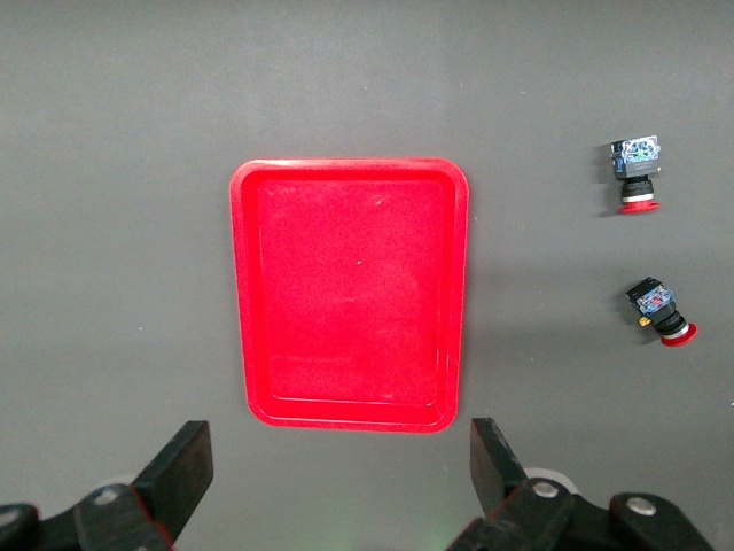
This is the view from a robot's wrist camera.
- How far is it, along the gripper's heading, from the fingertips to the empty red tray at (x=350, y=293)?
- The empty red tray at (x=350, y=293) is 38 centimeters ahead.
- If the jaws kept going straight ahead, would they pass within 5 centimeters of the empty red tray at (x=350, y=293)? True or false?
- true
